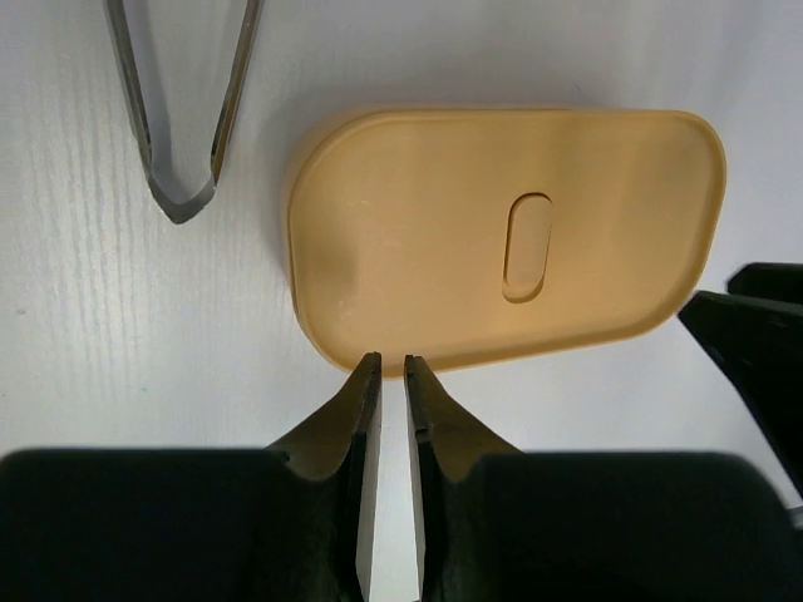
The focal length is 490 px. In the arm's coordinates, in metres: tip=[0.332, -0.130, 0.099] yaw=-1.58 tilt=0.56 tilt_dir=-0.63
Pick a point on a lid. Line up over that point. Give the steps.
Lid: at (458, 238)
Going straight down, the gripper lands at: (361, 316)
Offset right in the image ≈ 0.038 m
Offset up in the image ≈ 0.026 m
Image right, in the arm's axes = (cos(yaw), sin(yaw)) = (cos(-1.58), sin(-1.58)) = (-0.009, -1.000)
Image up, in the arm's axes = (-sin(yaw), cos(yaw)) = (1.000, -0.009)
Move = offset right · image right + offset up · image up = 0.038 · (-0.009, -1.000) + 0.026 · (1.000, -0.009) = (0.026, -0.038) m
Goal = tip + move = (0.332, -0.130) + (0.026, -0.038) = (0.358, -0.168) m
Distance to move = √(0.026² + (-0.038)²) = 0.046 m
Lined up to begin with (within 0.02 m)? 0.046 ≥ 0.02, so no
